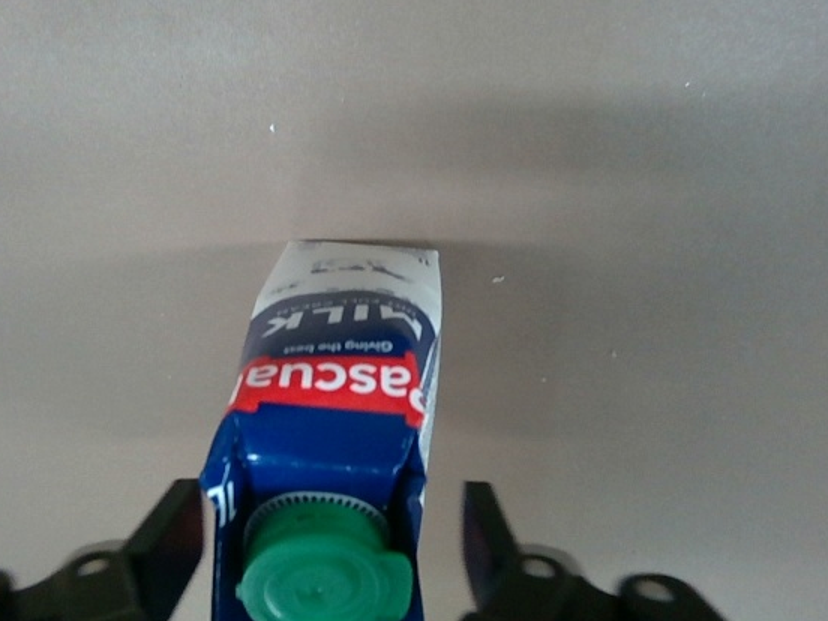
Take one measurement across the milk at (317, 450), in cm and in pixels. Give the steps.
Physical span ~ 4.7 cm
Endpoints: (210, 448), (427, 454)
Apparent span = sqrt((427 - 210)**2 + (454 - 448)**2) = 217 px
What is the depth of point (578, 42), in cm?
25.5
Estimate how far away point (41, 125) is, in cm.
27.3
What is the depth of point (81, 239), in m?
0.293
